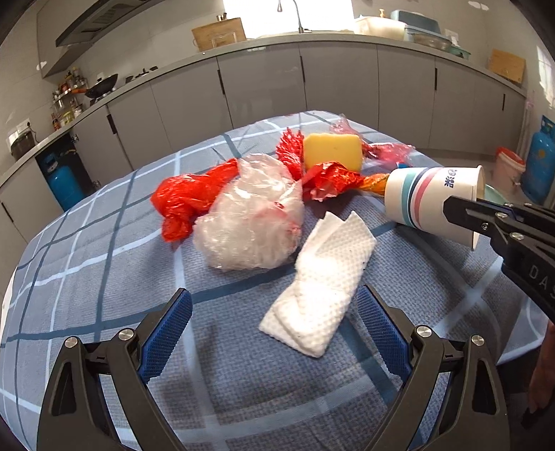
Input: Estimate depth: the point at (158, 174).
Output: Approximately 351mm.
Input: I want to know how far the point at (160, 355) is from the camera.
Output: Estimated at 69mm.
Input: Checking: how far is the point at (88, 168) from my camera right now?
Output: The point at (88, 168) sits about 1250mm away.
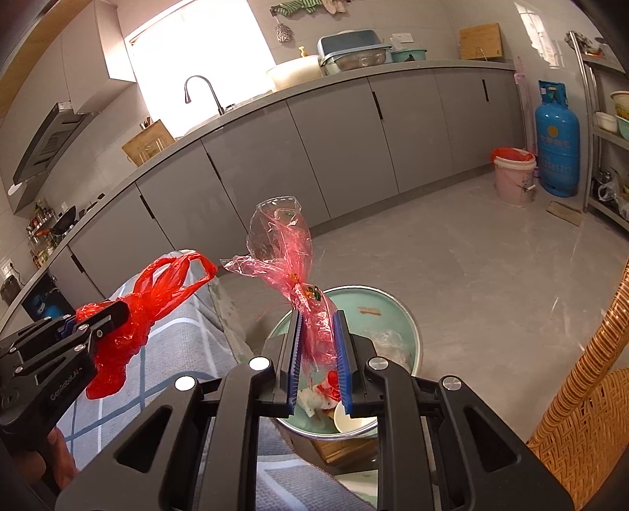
Input: Estimate depth: the point at (149, 378).
Output: Approximately 203mm.
Input: I want to know how far the point at (413, 258) is from the camera.
Output: Estimated at 943mm.
Input: Checking: how far is the point at (246, 57) from my camera right now?
Output: The point at (246, 57) sits about 1140mm away.
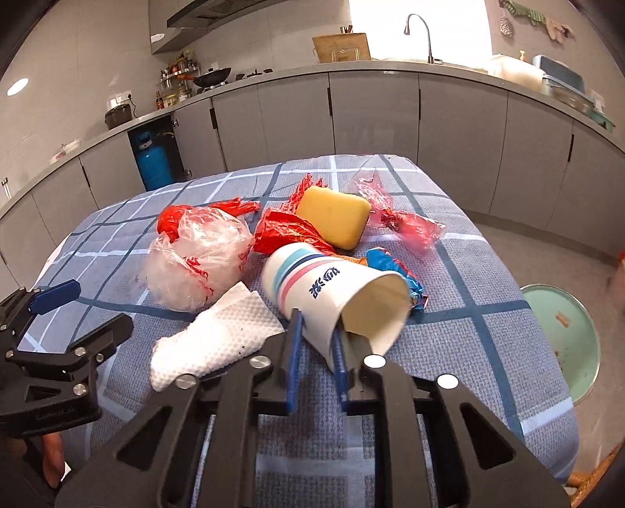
Input: Estimate depth: the point at (436, 372).
Output: Approximately 130mm.
Input: I want to know how far the point at (386, 302) is from the camera.
Output: Estimated at 141mm.
Input: Checking: how far is the point at (407, 227) from my camera right now?
Output: The point at (407, 227) sits about 224mm away.
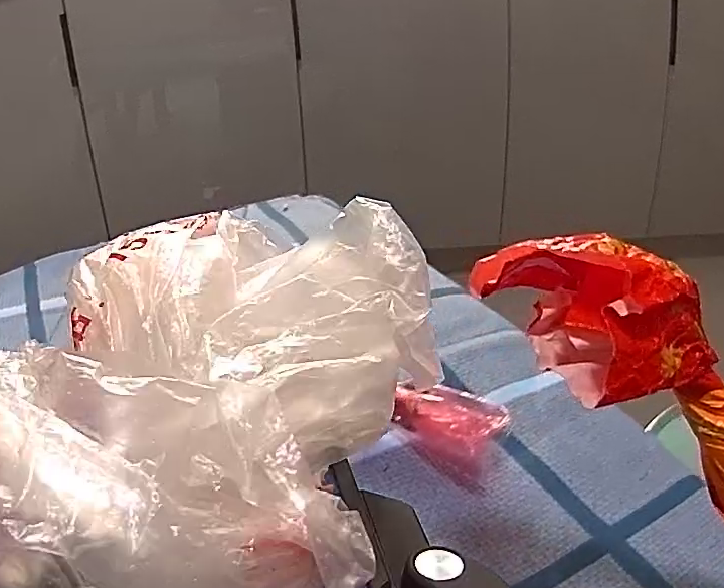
Input: Estimate depth: the point at (670, 568).
Output: Approximately 228mm.
Input: I want to know how far the point at (175, 136) is from the camera.
Output: Estimated at 1149mm.
Input: Checking: how far is the point at (234, 52) from my camera right now?
Output: The point at (234, 52) sits about 1083mm away.
